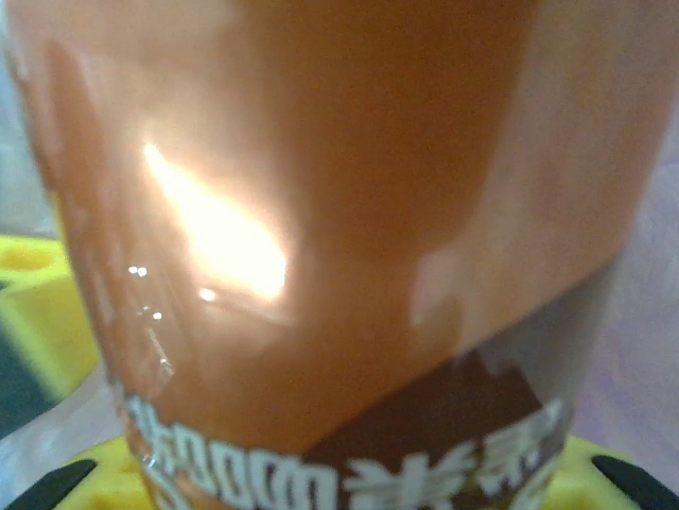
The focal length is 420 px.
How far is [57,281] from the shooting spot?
0.321 ft

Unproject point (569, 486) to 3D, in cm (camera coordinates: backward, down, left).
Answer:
(-5.5, 3.1, -3.2)

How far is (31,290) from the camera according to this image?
9.3 cm

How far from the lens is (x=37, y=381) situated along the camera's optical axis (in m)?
0.10

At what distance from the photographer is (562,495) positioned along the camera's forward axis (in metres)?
0.05

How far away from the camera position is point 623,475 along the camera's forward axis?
0.06 m

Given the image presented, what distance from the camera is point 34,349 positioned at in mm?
97

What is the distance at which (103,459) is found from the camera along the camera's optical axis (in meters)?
0.06

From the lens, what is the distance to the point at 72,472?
59 millimetres

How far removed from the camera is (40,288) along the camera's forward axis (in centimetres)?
9.5
